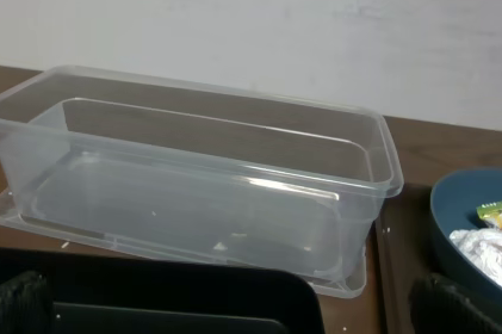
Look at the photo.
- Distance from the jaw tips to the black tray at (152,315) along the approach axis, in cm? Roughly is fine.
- 12 cm ahead.
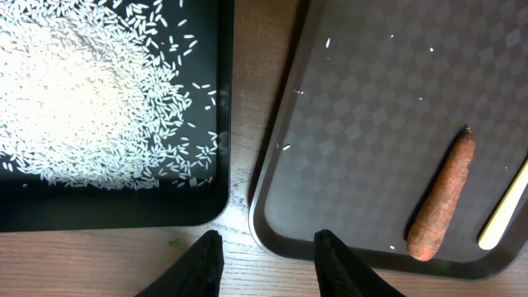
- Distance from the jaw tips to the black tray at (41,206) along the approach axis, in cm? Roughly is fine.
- 8 cm ahead.
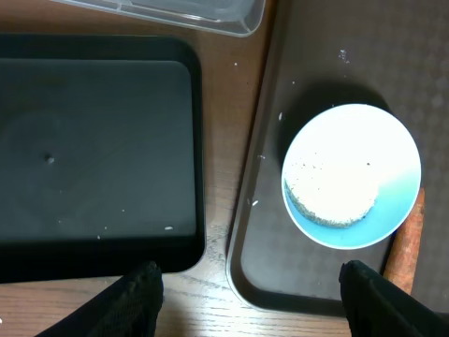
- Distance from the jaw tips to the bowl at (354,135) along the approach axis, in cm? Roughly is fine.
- 19 cm ahead.
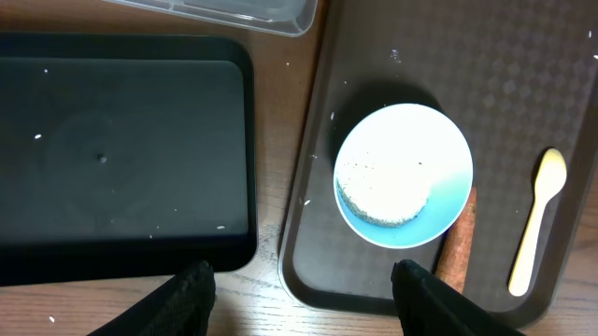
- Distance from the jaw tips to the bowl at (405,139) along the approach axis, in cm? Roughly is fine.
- 19 cm ahead.
